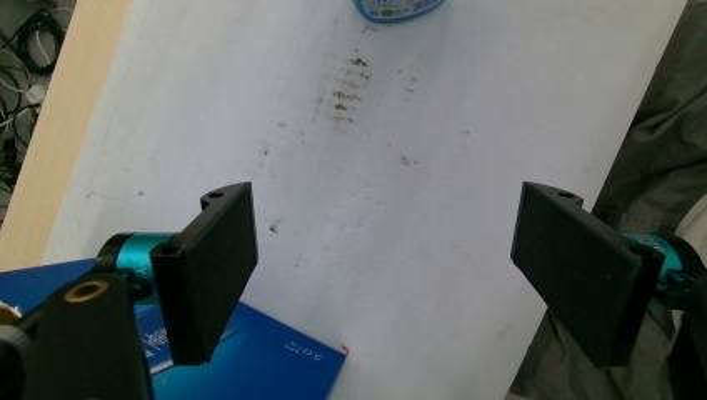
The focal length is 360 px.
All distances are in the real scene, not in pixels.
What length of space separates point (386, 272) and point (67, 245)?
0.358 m

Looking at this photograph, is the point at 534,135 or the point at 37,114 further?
the point at 37,114

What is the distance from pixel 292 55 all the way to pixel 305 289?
0.753 feet

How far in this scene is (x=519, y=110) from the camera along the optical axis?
318 mm

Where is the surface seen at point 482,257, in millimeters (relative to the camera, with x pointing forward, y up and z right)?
(324, -51, 115)

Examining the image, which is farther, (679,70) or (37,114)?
(37,114)

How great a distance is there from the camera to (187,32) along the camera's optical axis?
37.6 cm

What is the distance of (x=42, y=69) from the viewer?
1158 millimetres

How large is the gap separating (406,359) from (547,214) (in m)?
0.281

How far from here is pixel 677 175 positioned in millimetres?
345

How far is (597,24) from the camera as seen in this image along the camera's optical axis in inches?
12.08

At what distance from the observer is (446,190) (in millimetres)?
329

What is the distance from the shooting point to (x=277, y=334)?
0.332m

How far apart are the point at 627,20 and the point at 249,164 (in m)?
0.361

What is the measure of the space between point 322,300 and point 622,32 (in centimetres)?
35.5

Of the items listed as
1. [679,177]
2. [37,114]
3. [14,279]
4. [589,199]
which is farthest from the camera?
[37,114]

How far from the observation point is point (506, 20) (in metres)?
0.320

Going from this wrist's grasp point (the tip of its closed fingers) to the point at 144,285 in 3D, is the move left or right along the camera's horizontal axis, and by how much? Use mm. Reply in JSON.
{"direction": "left", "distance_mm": 53}

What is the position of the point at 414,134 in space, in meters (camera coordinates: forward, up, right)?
(0.334, 0.061, 0.056)

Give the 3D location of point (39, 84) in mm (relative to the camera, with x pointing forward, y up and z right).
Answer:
(1158, 374, -1014)

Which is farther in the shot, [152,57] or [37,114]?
[37,114]

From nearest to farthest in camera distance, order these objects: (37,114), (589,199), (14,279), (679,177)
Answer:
(14,279)
(589,199)
(679,177)
(37,114)

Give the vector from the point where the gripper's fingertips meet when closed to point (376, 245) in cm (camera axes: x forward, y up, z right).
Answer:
(22.7, -3.6, 1.1)

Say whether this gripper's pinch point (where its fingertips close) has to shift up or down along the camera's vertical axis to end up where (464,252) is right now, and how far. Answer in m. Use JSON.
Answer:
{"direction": "down", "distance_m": 0.040}

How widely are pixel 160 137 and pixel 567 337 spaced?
456 millimetres

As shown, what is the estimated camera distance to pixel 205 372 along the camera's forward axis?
0.811ft

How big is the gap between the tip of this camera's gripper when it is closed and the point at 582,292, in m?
0.055
